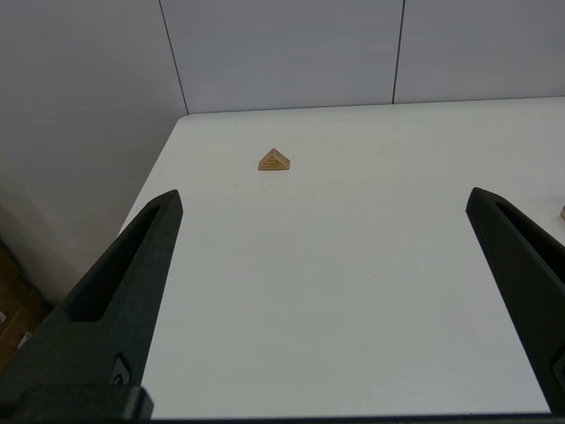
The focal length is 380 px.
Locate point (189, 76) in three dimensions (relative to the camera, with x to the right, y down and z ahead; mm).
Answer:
(-170, -248, 710)

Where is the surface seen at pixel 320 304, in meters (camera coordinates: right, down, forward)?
(0.039, 0.094, 0.384)

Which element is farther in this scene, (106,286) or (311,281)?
(311,281)

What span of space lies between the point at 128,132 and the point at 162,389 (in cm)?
60.1

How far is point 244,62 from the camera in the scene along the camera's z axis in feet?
2.25

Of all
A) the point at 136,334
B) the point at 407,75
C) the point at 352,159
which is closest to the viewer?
the point at 136,334

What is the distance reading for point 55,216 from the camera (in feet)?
3.20

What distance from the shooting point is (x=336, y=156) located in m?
0.60

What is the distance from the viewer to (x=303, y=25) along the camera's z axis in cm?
64.4

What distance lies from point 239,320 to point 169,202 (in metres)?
0.29

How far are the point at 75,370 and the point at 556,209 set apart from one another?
55.5 centimetres

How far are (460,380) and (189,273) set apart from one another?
29.2cm

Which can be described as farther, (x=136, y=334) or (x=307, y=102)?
(x=307, y=102)

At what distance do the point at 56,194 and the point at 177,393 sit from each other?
2.529 ft

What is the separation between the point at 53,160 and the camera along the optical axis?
0.86 metres

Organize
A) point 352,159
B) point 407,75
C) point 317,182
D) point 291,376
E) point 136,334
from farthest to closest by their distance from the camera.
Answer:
point 407,75 → point 352,159 → point 317,182 → point 291,376 → point 136,334

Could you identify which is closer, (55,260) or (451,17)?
(451,17)

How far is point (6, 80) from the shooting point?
0.74m

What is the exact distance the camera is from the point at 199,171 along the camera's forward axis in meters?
0.59

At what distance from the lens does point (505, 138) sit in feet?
1.98

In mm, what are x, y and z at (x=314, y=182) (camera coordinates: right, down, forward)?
(47, -42, 545)

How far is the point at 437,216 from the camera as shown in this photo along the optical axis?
47.1 cm

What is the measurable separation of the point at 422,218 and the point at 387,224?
47 mm
